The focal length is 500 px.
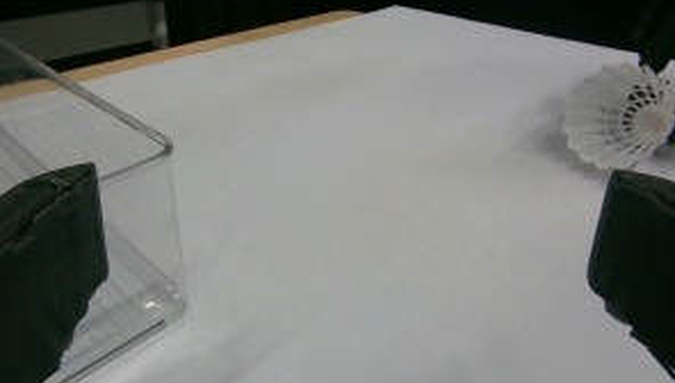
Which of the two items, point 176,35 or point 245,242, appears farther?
point 176,35

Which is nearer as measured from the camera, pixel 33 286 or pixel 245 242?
pixel 33 286

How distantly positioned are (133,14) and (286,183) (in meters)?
1.87

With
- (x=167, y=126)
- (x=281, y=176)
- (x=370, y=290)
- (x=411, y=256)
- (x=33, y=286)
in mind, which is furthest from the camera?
(x=167, y=126)

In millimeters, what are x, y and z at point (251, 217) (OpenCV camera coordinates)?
(-48, 14, 272)

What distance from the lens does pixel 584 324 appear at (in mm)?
222

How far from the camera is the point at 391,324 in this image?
0.21 metres

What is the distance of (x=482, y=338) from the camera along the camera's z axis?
0.693 ft

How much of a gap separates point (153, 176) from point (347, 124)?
0.23m

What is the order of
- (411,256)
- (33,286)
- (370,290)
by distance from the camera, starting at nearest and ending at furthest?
1. (33,286)
2. (370,290)
3. (411,256)

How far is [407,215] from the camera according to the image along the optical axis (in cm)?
28.3

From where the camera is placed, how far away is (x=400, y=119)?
393mm

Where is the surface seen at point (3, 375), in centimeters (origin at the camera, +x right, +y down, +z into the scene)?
(-4.2, 2.3, 6.1)

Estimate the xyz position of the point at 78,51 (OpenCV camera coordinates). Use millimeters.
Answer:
(-993, -538, 1801)

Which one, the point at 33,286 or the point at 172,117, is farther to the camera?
the point at 172,117

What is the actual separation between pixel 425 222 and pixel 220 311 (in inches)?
4.86

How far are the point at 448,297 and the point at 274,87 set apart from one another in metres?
0.27

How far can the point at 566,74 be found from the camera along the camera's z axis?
0.50 meters

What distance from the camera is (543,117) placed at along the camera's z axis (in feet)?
1.34

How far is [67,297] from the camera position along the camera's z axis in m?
0.07

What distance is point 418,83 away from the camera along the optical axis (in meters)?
0.47

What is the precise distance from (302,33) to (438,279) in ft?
1.41

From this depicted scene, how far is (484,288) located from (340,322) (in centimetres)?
7.1
